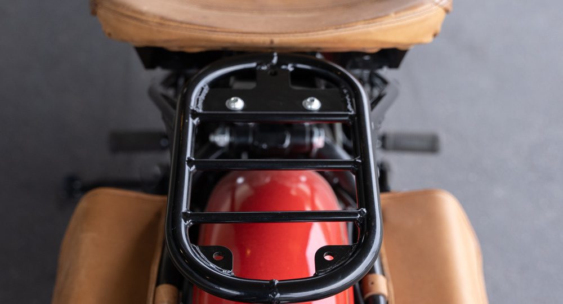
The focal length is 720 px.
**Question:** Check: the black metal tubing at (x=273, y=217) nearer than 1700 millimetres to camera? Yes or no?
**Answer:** yes

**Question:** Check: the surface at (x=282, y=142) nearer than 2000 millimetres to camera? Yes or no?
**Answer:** yes

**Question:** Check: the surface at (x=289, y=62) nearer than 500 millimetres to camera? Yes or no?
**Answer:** no

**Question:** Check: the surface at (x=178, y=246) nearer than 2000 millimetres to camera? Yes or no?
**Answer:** yes

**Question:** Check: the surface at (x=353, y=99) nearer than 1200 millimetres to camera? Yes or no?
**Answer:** yes

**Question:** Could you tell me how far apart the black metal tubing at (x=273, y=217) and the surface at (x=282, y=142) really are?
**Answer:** roughly 9.4 inches

